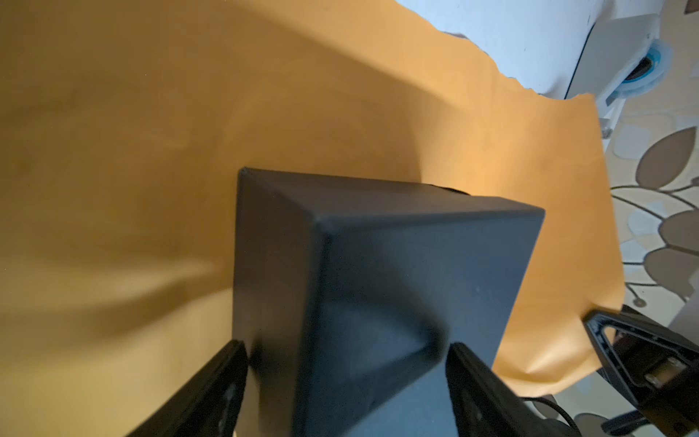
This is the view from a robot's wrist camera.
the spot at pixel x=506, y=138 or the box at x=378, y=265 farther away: spot at pixel x=506, y=138
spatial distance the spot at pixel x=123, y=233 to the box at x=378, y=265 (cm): 9
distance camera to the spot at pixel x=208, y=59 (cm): 9
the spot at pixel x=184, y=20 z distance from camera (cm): 8
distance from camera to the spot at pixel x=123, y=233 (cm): 9
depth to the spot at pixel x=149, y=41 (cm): 8
